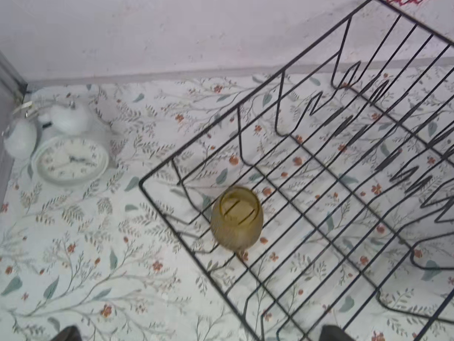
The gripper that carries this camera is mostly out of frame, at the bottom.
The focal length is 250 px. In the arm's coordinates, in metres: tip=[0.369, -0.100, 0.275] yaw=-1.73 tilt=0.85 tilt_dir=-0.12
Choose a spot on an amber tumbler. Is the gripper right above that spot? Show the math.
Amber tumbler: at (236, 217)
Where the gripper would land: (218, 314)
Gap right in the image ≈ 0.024 m
Gap up in the image ≈ 0.097 m
Image right, in the arm's axes = (cos(yaw), sin(yaw)) = (cos(-1.73), sin(-1.73)) = (-0.159, -0.987)
Image up, in the arm's axes = (-sin(yaw), cos(yaw)) = (0.987, -0.159)
Move = gap right × image right + gap up × image up = 0.024 × (-0.159, -0.987) + 0.097 × (0.987, -0.159) = (0.092, -0.039) m
Goal = tip + move = (0.369, -0.100) + (0.092, -0.039) = (0.461, -0.139) m
Length of the move = √(0.092² + (-0.039)²) = 0.100 m
Lined up (within 0.02 m)? 0.100 ≥ 0.02, so no
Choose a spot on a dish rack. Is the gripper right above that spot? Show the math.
Dish rack: at (383, 163)
Where the gripper would land: (218, 314)
Gap right in the image ≈ 0.267 m
Gap up in the image ≈ 0.205 m
Image right, in the arm's axes = (cos(yaw), sin(yaw)) = (cos(-1.73), sin(-1.73)) = (-0.159, -0.987)
Image up, in the arm's axes = (-sin(yaw), cos(yaw)) = (0.987, -0.159)
Move = gap right × image right + gap up × image up = 0.267 × (-0.159, -0.987) + 0.205 × (0.987, -0.159) = (0.160, -0.296) m
Goal = tip + move = (0.369, -0.100) + (0.160, -0.296) = (0.529, -0.396) m
Length of the move = √(0.160² + (-0.296)²) = 0.336 m
Lined up (within 0.02 m)? 0.336 ≥ 0.02, so no
